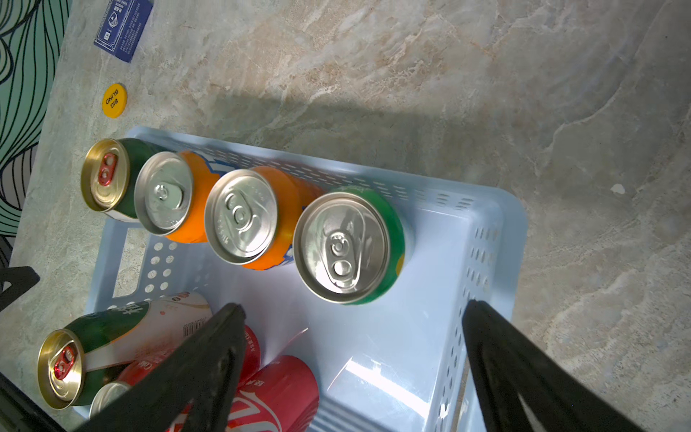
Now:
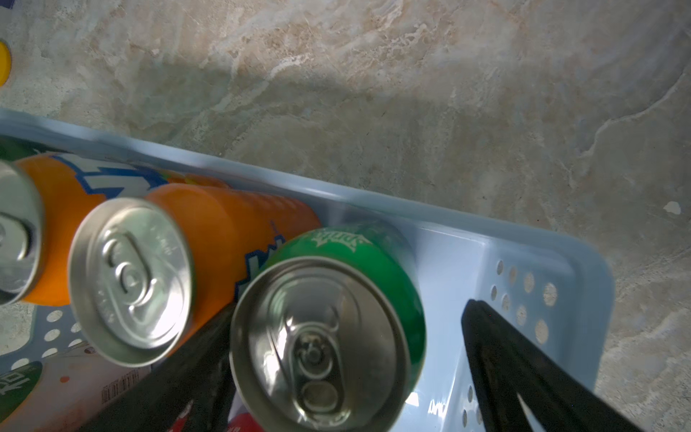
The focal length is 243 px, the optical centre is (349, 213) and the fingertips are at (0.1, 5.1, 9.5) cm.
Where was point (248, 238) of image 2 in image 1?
[302, 199]
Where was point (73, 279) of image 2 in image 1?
[206, 218]
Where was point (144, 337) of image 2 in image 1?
[243, 251]
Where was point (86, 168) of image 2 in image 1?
[208, 158]
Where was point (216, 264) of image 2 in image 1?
[289, 208]
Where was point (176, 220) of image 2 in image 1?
[268, 181]
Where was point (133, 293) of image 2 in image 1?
[241, 223]
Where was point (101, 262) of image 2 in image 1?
[223, 207]
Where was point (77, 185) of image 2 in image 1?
[206, 167]
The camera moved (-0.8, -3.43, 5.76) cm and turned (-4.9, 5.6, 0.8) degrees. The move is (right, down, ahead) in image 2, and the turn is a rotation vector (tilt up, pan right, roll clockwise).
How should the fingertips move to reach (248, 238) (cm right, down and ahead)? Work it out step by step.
Match in image 1: (302, 199)
Lens distortion: small
Without the rotation = (302, 199) rotated by (4.9, -5.6, -0.8) degrees = (276, 178)
Parallax in y = 178 - 238 = -60 px
Pixels from centre = 178 - 213 = -35 px
Depth = (focal length × move down - pixels from centre × move ahead) / parallax = (243 × (-3.43) - (-35) × 5.76) / (-60) = (-833.49 - (-201.6)) / (-60) = -631.89 / (-60) = 10.5 cm
Right of the camera = (x - centre x) × depth / focal length = (248 - 349) × 10.5 / 243 = -4.4 cm
Down from the camera = (y - centre y) × depth / focal length = (238 - 213) × 10.5 / 243 = 1.1 cm
Offset = (right, down, depth) - fingertips = (-4.4, 1.1, 10.5) - (0.1, 5.1, 9.5) = (-4.5, -4.0, 1.0) cm
Between the fingers? no
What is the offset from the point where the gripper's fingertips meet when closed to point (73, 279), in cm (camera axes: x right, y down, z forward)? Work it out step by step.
Match in image 1: (206, 218)
Lens distortion: small
Without the rotation = (206, 218) rotated by (4.9, -5.6, -0.8) degrees = (172, 199)
Parallax in x = 172 - 73 = 99 px
Pixels from centre = 172 - 349 = -177 px
Depth = (focal length × move right - pixels from centre × move ahead) / parallax = (243 × (-0.8) - (-177) × 5.76) / 99 = (-194.4 - (-1019.52)) / 99 = 825.12 / 99 = 8.3 cm
Right of the camera ≈ -9.5 cm
Down from the camera ≈ 2.1 cm
Offset = (right, down, depth) - fingertips = (-9.5, 2.1, 8.3) - (0.1, 5.1, 9.5) = (-9.6, -3.0, -1.2) cm
Between the fingers? no
